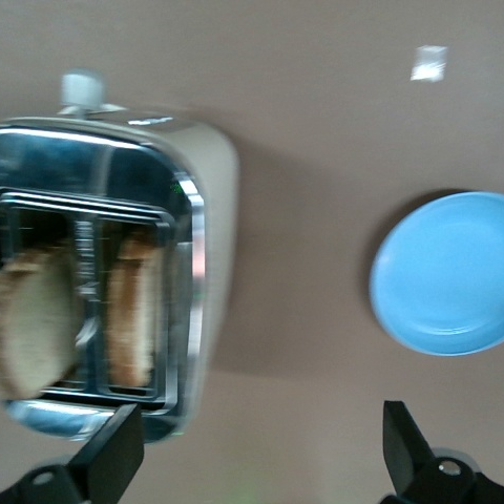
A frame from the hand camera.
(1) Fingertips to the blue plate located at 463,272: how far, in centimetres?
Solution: The straight-line distance between the gripper tips and the blue plate located at 463,272 is 36.6 cm.
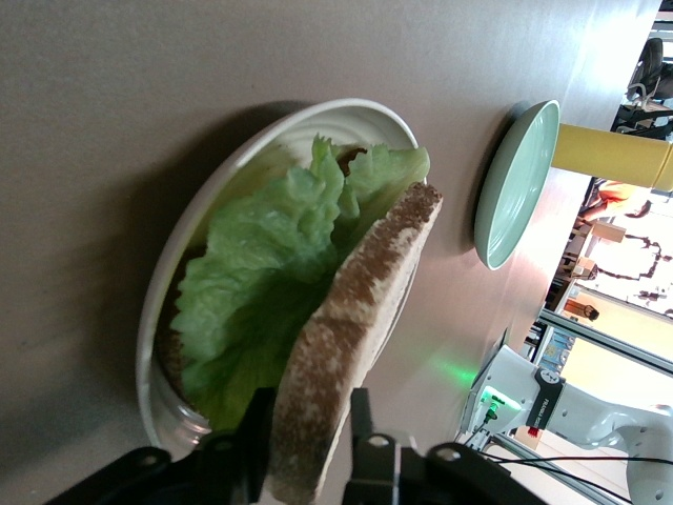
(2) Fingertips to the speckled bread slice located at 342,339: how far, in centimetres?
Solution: The straight-line distance between the gripper tips and the speckled bread slice located at 342,339 is 6.1 cm.
